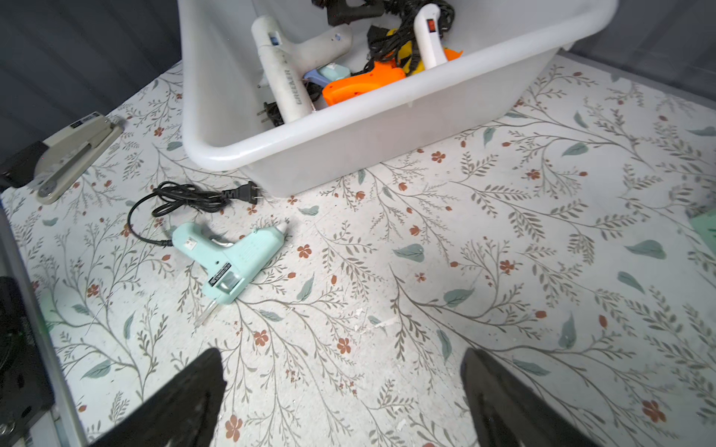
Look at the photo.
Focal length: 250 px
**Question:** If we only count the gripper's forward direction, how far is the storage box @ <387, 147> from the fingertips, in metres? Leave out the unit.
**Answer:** 0.232

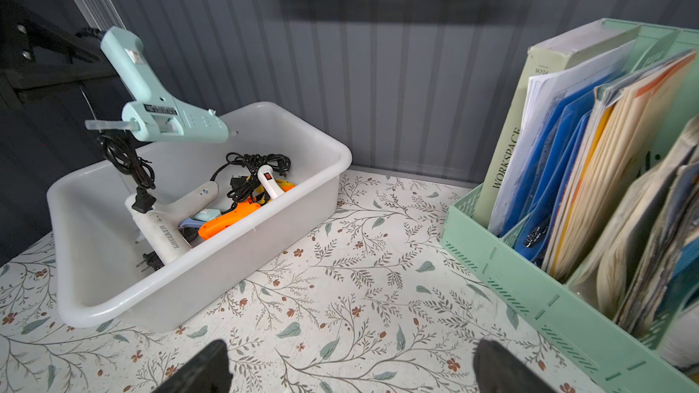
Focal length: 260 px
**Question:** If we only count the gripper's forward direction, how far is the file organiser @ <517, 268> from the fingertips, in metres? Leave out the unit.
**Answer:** 0.204

